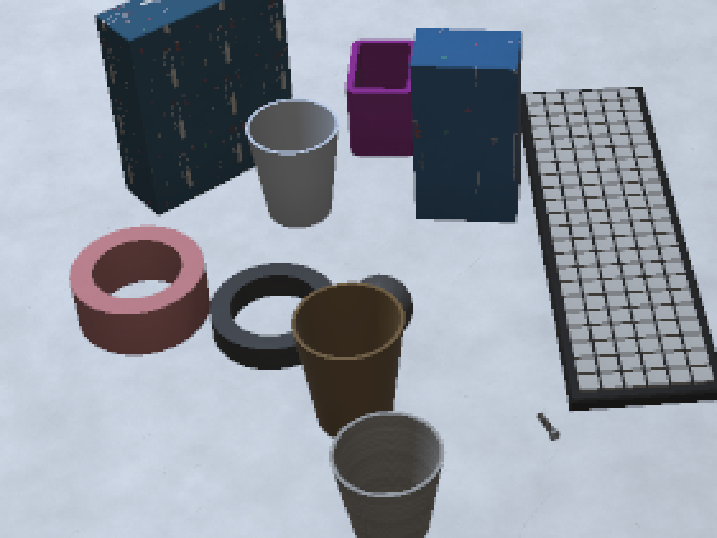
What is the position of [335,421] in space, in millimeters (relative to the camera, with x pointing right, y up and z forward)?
(-18, -121, 1336)

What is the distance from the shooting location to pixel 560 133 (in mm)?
1617

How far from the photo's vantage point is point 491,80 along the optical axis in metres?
1.44

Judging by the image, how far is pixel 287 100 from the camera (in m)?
1.54

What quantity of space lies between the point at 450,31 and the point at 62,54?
504mm

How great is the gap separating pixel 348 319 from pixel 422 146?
0.716 feet

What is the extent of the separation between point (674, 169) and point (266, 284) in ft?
1.37

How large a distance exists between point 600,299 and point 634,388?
0.351 feet

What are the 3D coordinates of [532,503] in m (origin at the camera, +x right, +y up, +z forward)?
(0.134, -0.182, 1.292)

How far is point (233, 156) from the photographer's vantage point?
160.2cm

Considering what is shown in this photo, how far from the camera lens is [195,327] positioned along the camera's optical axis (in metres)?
1.46

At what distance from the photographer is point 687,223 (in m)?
1.53

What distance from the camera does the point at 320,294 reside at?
1.33 meters

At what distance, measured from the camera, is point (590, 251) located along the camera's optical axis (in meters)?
1.49
